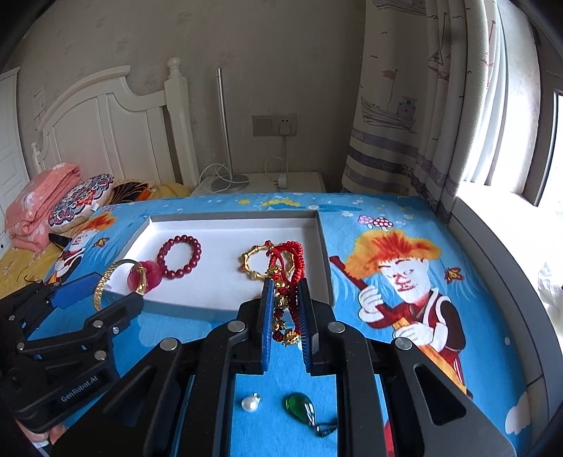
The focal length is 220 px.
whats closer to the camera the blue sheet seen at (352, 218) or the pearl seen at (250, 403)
pearl
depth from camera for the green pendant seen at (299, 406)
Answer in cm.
14
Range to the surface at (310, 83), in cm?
69
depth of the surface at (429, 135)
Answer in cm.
38
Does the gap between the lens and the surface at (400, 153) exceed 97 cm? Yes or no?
No
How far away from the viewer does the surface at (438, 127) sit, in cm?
33
